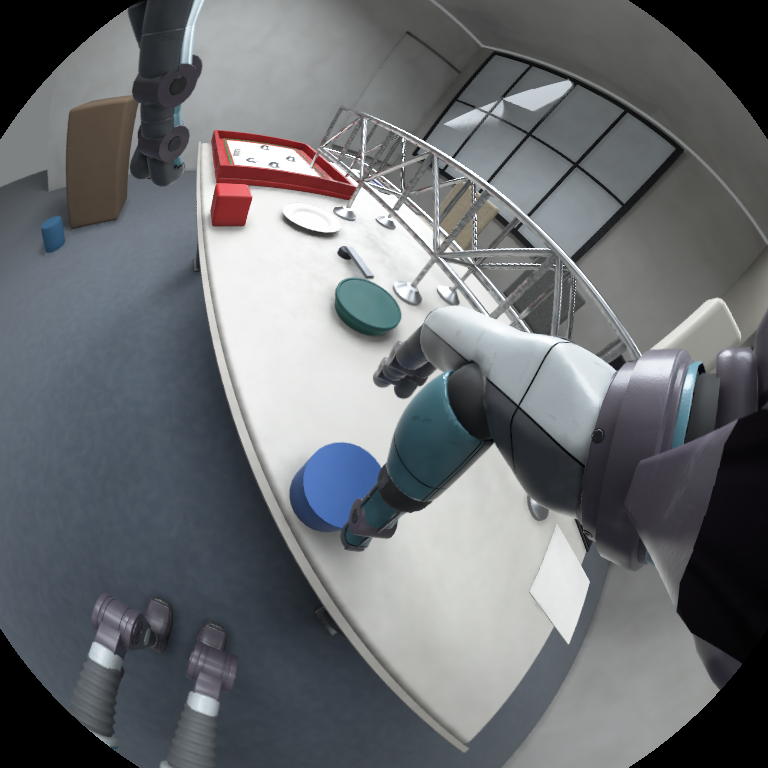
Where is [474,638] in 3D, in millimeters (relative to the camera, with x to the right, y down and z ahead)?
(151, 425, 300)

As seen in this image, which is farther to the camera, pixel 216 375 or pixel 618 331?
pixel 216 375

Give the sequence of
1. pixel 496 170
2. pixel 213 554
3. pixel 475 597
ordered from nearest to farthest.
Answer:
pixel 475 597, pixel 213 554, pixel 496 170

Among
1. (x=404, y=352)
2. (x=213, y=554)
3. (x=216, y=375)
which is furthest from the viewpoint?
(x=216, y=375)

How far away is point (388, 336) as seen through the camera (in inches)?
23.10

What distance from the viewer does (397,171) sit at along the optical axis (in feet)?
9.976

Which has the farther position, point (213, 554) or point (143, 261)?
point (143, 261)

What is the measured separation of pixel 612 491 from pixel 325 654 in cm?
120.3

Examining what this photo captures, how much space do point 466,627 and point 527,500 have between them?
32.6 centimetres

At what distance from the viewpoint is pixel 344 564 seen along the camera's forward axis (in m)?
0.301

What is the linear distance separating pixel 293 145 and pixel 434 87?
2883mm

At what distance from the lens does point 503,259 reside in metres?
2.416

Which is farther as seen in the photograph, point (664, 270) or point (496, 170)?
point (496, 170)

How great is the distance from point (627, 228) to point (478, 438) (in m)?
2.788

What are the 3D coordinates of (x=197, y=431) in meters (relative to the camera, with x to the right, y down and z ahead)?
(-0.742, 0.189, 0.906)

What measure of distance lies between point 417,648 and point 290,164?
1538mm

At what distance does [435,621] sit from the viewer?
0.981 ft

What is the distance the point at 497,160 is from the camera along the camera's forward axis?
80.06 inches

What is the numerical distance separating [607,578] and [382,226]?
3.569 metres

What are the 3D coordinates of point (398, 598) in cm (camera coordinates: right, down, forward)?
(2.0, 30.0, 30.2)

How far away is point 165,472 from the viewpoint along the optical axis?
2.481 feet

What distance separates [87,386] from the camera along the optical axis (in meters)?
0.677

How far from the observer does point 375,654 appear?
24.0 centimetres
